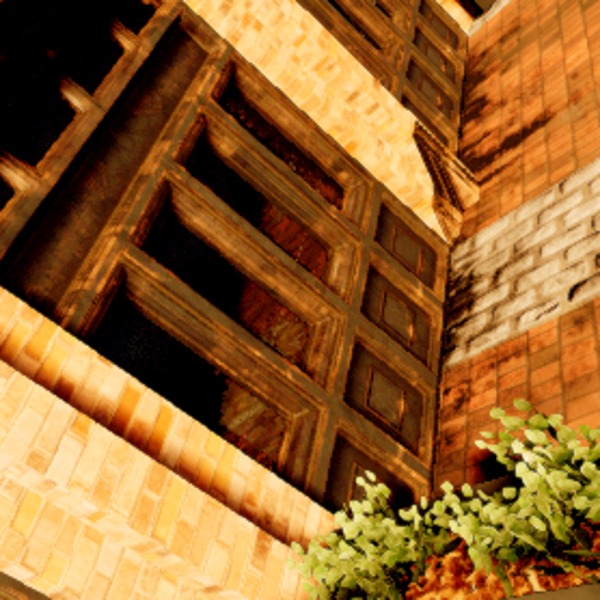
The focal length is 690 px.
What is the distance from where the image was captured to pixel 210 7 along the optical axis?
4797mm

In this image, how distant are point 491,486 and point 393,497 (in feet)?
5.11

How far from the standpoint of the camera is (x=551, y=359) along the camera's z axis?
4.04m

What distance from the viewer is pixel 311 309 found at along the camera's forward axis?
4282 millimetres

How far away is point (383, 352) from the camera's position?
4488 mm

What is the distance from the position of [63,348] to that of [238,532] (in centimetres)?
102

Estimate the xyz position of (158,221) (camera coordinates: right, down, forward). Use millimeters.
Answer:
(-797, -422, 3780)

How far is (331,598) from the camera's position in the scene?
2.69 meters

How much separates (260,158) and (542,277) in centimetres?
190

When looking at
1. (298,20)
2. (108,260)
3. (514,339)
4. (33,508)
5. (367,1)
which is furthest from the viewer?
(367,1)

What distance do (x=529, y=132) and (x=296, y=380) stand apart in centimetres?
326

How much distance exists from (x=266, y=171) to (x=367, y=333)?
1237 millimetres

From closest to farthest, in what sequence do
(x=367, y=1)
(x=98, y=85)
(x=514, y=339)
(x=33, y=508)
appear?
(x=33, y=508), (x=98, y=85), (x=514, y=339), (x=367, y=1)

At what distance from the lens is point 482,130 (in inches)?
259

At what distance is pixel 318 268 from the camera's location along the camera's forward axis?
4675 millimetres

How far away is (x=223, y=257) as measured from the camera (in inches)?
160

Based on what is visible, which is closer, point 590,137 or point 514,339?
point 514,339

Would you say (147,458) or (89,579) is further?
(147,458)

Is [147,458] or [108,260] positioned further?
[108,260]

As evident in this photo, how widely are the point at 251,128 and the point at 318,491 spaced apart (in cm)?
263

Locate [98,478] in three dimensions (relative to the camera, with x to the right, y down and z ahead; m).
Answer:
(-0.72, 0.64, 2.34)

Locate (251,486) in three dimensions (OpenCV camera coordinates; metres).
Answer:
(-0.23, 0.84, 3.02)

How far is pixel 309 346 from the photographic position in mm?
4161
